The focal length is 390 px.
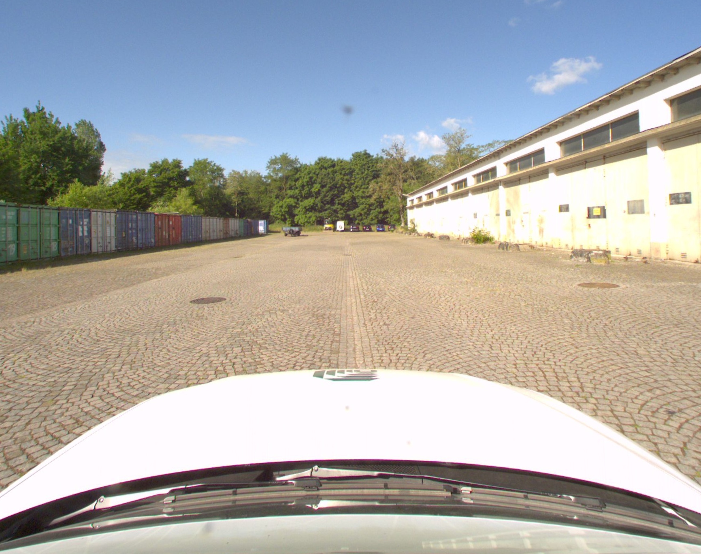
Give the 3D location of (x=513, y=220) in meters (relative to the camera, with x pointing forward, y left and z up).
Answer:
(22.91, -9.44, 3.30)

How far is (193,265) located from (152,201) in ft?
218

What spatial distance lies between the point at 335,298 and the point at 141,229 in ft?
76.7

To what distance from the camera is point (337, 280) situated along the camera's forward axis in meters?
11.3

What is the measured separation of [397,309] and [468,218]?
25.9m

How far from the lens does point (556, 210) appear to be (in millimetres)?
17984

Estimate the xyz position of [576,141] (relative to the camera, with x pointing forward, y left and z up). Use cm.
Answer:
(1610, -945, 561)

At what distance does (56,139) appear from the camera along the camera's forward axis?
40.3m

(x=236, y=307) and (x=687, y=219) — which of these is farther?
(x=687, y=219)

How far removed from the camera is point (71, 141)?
46140 millimetres

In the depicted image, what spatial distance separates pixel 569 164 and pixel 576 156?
1.03 m

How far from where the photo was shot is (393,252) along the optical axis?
21.0 meters

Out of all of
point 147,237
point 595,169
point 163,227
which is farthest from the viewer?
point 163,227

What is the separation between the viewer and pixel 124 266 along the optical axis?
54.3 feet

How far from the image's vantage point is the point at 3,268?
15374mm

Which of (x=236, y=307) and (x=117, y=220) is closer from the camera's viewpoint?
(x=236, y=307)

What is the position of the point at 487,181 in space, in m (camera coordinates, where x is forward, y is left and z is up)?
(25.22, -8.91, 6.20)

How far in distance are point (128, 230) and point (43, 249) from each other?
7.46 meters

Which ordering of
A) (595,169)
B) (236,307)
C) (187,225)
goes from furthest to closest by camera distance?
(187,225), (595,169), (236,307)

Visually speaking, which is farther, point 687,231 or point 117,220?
point 117,220

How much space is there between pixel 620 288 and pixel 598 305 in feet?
5.75

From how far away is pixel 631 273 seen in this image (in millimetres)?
9815

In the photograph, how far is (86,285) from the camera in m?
11.2
